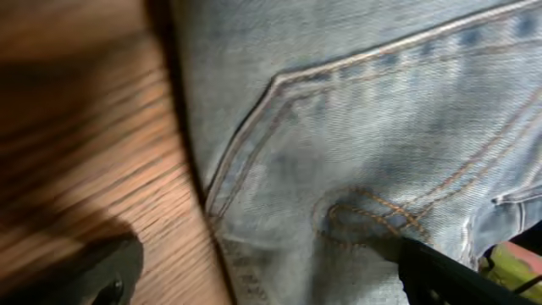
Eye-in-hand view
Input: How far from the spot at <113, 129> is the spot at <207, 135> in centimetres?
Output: About 2.8 centimeters.
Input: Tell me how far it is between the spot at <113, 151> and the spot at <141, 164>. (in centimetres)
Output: About 0.9 centimeters.
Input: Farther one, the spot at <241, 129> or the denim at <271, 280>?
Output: The denim at <271, 280>.
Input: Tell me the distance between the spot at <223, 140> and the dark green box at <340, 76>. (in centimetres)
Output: I can't answer that: there isn't a dark green box in the photo.
